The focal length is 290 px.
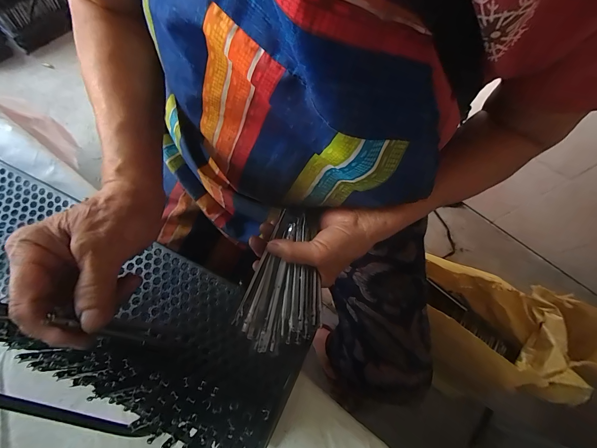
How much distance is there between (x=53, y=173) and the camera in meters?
0.43

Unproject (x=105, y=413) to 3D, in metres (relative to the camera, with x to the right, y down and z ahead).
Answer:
(-0.226, 0.222, 0.335)

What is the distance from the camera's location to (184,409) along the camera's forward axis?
0.26 m

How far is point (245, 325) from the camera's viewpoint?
0.29m

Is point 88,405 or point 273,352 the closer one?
point 273,352

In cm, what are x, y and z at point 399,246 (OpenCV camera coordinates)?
(14.6, 3.3, 41.2)

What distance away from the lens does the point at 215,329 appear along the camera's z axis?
0.30m

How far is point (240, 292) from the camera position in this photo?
30.7cm

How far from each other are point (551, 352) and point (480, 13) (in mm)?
700

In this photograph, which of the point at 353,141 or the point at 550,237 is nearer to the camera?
the point at 353,141

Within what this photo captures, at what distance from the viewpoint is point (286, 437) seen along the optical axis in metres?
0.33

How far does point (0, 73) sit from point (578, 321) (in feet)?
7.40

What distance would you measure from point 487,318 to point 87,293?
2.784 ft

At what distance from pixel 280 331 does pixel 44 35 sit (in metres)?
1.71

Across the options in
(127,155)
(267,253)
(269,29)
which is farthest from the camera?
(267,253)

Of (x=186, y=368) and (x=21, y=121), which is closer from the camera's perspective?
(x=186, y=368)

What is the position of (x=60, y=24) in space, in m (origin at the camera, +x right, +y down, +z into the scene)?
(-1.049, -0.880, 1.261)

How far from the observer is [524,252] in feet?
3.40

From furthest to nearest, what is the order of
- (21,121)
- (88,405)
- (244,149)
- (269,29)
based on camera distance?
1. (21,121)
2. (88,405)
3. (244,149)
4. (269,29)

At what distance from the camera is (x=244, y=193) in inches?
13.13

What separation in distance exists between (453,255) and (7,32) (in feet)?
6.42

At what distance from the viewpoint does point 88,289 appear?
0.600 feet

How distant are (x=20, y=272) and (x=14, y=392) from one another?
0.992ft
